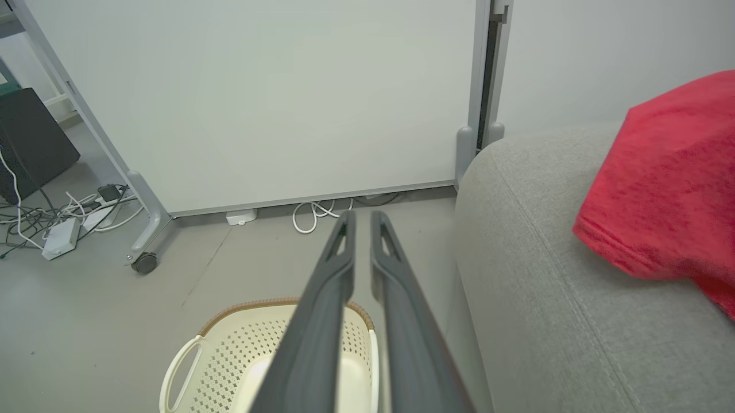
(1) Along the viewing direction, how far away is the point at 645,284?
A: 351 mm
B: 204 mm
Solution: B: 204 mm
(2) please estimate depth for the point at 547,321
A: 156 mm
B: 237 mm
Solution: B: 237 mm
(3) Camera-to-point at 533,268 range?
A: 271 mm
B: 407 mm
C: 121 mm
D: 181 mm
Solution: A: 271 mm
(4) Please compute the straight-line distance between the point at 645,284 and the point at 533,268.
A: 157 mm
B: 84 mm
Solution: B: 84 mm
